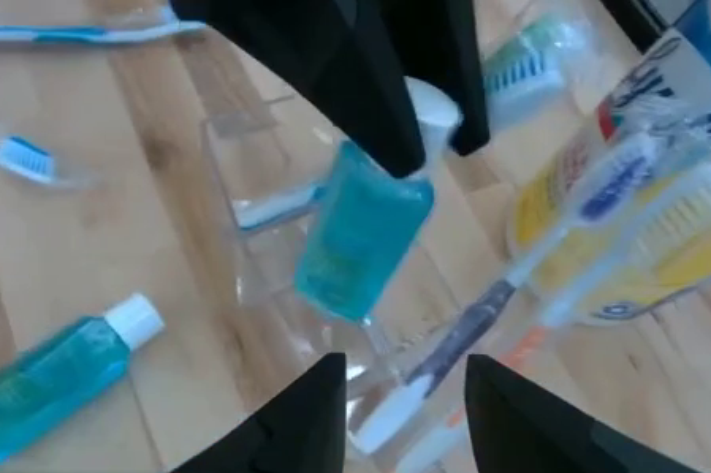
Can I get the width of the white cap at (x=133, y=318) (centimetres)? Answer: 2.0 centimetres
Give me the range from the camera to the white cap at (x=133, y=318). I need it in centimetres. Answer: 24.0 centimetres
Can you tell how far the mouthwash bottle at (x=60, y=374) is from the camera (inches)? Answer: 8.8 inches
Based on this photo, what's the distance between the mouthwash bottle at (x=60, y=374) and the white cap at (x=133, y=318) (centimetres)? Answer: 3.8 centimetres
